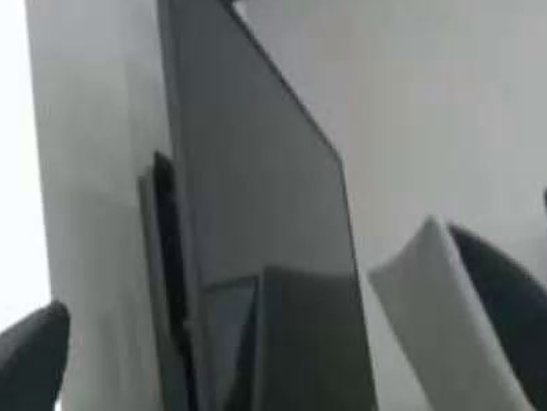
### What's the camera depth reading for pixel (213, 142), in meters?
0.81

### Pixel (456, 36) from pixel (540, 156), distance, in meters?
0.53

### What's the 3D distance pixel (213, 142) to pixel (531, 395), in meters?
1.06

### Please compare pixel (532, 50) and pixel (531, 395) and say which is nearer to the camera.
pixel (531, 395)

### How much distance lies between pixel (532, 50) and pixel (466, 17), point to point, in meters?
0.30

### Is pixel (456, 36) at a shallower depth than pixel (11, 145)? Answer yes or no.
No

### Along the viewing direction, how far away is pixel (466, 17), in meters?
2.89

